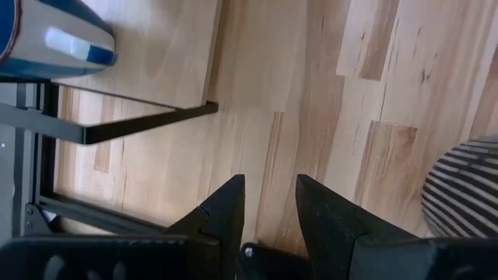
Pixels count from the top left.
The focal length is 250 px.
In the image seen by the wrist camera, must the arm shift upward or downward to aim at the grey-striped mug at (467, 187)?
Down.
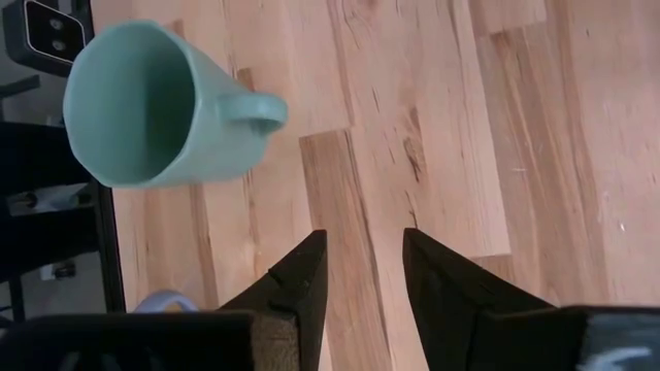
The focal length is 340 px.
In the image seen by the wrist camera, must the arm shift upward or downward to aim at the green mug at (144, 103)?
Up.
